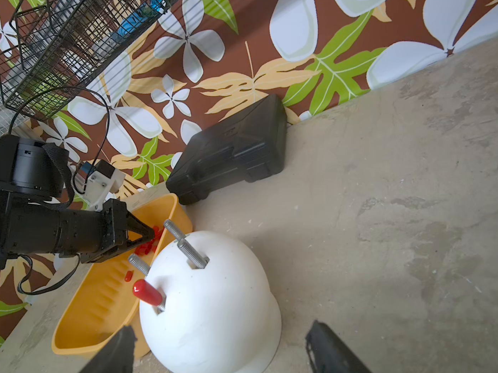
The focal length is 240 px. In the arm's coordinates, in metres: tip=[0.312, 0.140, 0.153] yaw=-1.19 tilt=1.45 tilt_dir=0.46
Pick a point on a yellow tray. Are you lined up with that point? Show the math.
Yellow tray: at (102, 306)
Spot straight below the gripper: below the image
Offset right in the image ≈ -0.301 m
Offset up in the image ≈ 0.179 m
Image right, in the arm's axes = (cos(yaw), sin(yaw)) = (cos(-1.19), sin(-1.19)) = (0.372, -0.928)
Image up, in the arm's axes = (-sin(yaw), cos(yaw)) = (0.928, 0.372)
Move = offset right · image right + offset up · image up = -0.301 · (0.372, -0.928) + 0.179 · (0.928, 0.372) = (0.054, 0.346) m
Goal = tip + move = (0.312, 0.140) + (0.054, 0.346) = (0.366, 0.486) m
Length of the move = √(0.054² + 0.346²) = 0.350 m
Lined up (within 0.02 m)? 0.350 ≥ 0.02, so no
